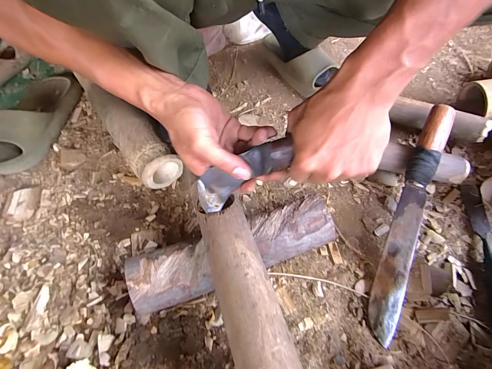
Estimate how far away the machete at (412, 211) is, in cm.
38.6
